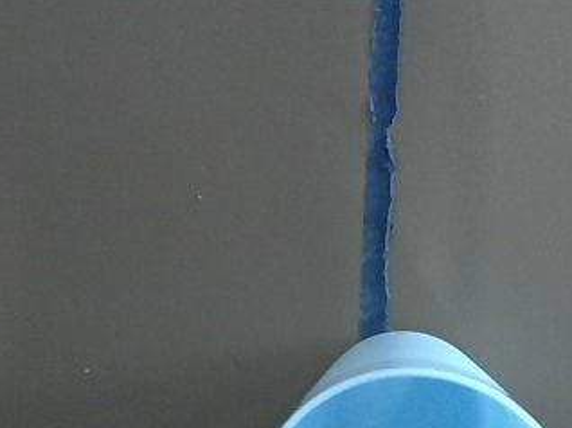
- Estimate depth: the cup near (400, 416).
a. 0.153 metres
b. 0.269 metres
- b.
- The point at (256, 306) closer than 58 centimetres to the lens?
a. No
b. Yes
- b.
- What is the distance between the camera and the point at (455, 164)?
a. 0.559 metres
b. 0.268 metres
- b.
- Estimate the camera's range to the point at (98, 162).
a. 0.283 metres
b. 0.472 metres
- a.
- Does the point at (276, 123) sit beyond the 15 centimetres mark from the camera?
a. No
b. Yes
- b.
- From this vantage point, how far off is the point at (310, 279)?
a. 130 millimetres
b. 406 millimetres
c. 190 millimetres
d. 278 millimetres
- d.
